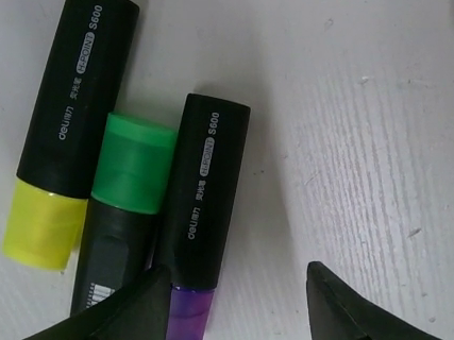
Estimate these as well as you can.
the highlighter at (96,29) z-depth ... 0.140 m
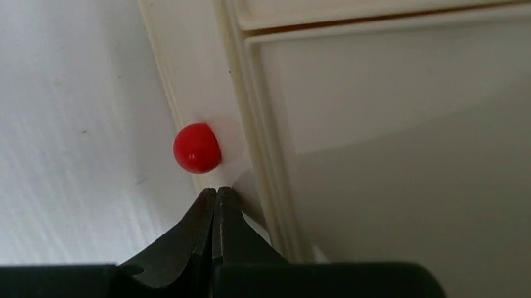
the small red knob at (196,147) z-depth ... 0.140 m
